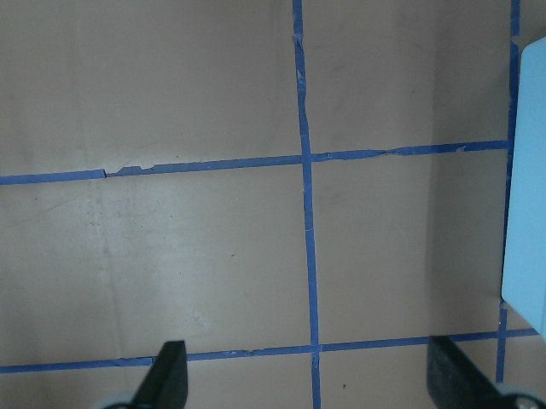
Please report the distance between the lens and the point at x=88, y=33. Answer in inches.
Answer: The camera sees the point at x=88, y=33 at a depth of 16.7 in.
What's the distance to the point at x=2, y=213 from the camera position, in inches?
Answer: The z-distance from the camera to the point at x=2, y=213 is 18.2 in.
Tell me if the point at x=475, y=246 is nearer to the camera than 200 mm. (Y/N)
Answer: N
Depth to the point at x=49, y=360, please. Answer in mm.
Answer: The point at x=49, y=360 sits 499 mm from the camera.
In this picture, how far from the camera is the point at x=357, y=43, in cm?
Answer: Along the camera's viewing axis, the point at x=357, y=43 is 43.1 cm out.
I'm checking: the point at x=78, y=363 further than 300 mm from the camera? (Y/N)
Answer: Y
